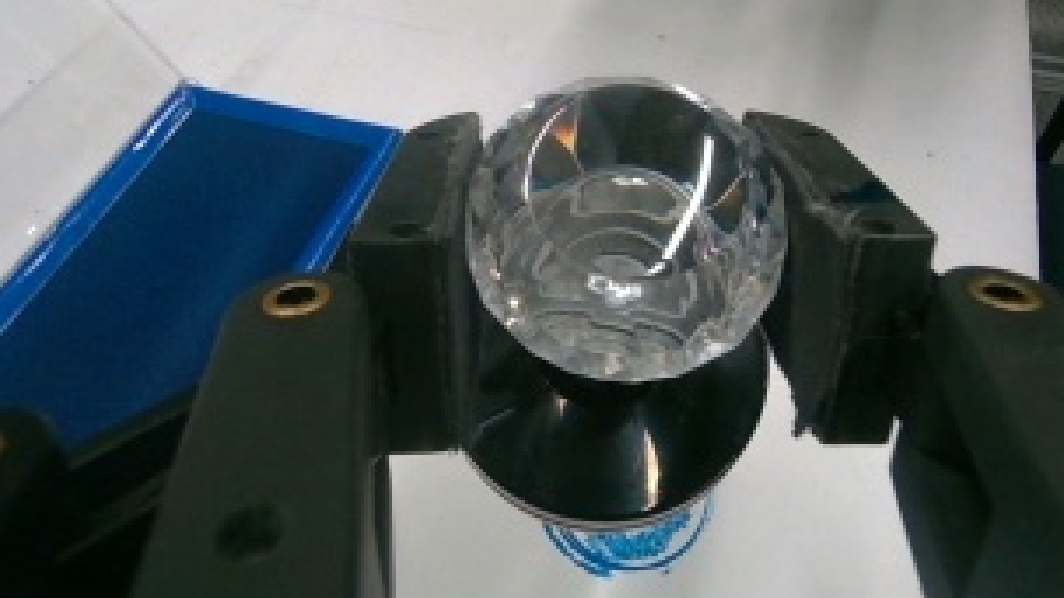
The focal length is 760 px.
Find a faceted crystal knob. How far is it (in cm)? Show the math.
Position in the image: (670, 288)
Edges: (628, 82), (628, 379)
Size in pixels = 379 − 82 = 297 px
Physical size ≈ 3.8 cm
Depth = focal length × physical size ÷ size in pixels = 760 × 3.8 ÷ 297 = 9.7 cm
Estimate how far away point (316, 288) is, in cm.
7.9
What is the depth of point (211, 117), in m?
0.25
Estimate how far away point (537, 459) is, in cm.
10.5
